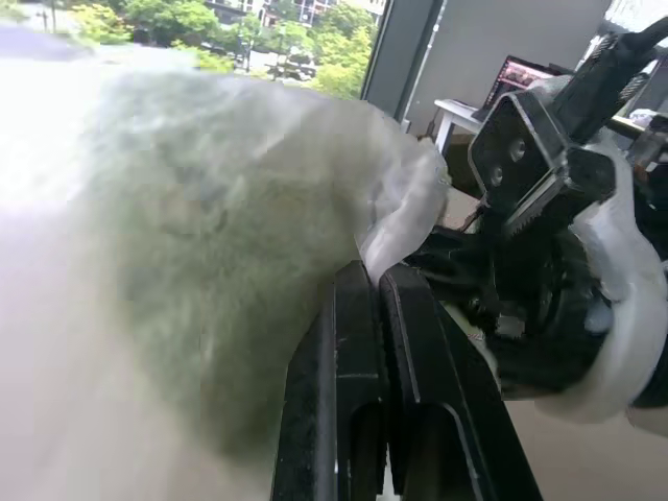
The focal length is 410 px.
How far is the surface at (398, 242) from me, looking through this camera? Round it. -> 9 cm
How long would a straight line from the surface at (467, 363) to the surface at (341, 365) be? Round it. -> 2 cm
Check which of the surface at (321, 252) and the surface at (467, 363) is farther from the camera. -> the surface at (321, 252)
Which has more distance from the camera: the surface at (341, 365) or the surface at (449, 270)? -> the surface at (449, 270)
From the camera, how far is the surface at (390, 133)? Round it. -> 11 cm
